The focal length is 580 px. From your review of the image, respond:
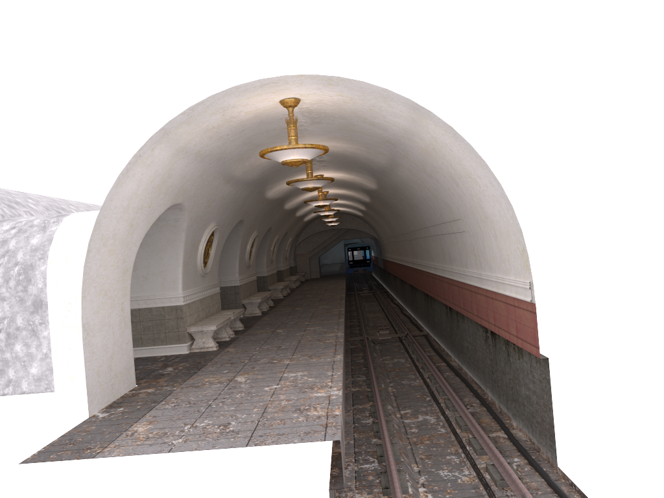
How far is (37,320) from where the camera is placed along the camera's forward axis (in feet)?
29.0

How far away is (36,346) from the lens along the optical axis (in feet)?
29.0

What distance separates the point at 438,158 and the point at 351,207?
797 inches

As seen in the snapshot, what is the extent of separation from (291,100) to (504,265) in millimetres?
3821

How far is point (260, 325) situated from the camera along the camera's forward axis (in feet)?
49.5

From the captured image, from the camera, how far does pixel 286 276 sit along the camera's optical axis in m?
31.1

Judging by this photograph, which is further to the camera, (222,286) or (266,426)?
(222,286)

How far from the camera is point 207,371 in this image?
9.41m

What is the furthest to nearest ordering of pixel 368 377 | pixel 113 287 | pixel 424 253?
pixel 424 253 > pixel 368 377 > pixel 113 287

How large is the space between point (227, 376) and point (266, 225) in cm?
1213

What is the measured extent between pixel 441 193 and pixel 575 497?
5707 millimetres

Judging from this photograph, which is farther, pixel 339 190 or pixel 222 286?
pixel 339 190

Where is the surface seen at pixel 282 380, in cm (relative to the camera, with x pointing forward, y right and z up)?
(833, -72, -190)

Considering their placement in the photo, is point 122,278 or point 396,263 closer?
point 122,278

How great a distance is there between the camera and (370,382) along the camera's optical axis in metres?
11.7

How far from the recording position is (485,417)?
29.8 ft

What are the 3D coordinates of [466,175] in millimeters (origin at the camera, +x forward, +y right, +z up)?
(8191, 1916, 1048)

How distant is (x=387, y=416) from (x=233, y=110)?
546 centimetres

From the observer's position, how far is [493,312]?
9.11m

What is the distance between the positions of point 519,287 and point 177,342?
6934 millimetres

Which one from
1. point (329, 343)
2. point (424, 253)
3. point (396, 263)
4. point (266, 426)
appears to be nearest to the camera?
point (266, 426)

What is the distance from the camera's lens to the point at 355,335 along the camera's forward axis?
1865cm

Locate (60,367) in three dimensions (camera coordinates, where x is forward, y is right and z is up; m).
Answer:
(8.82, -4.16, -1.83)
